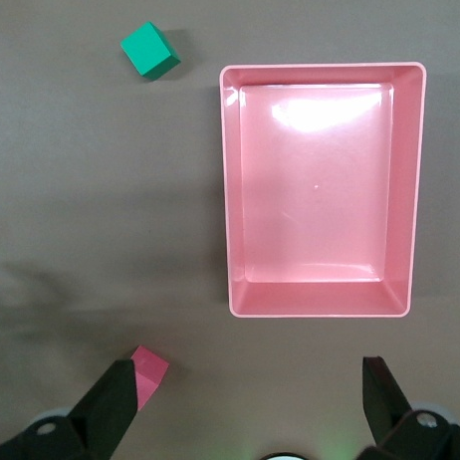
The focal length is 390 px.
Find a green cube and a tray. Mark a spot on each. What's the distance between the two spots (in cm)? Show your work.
Green cube: pixel (150, 50), depth ≈ 49.3 cm
Tray: pixel (412, 191), depth ≈ 48.0 cm
Difference in the image plane ≈ 37.9 cm
Depth difference = 49.3 − 48.0 = 1.3 cm
Straight-line distance = √(difference in the image plane² + depth difference²) = √(37.9² + 1.3²) = 37.9 cm
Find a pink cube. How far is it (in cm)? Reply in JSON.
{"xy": [145, 371], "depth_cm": 60.9}
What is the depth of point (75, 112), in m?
0.563
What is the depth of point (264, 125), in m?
0.559
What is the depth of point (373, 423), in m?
0.132
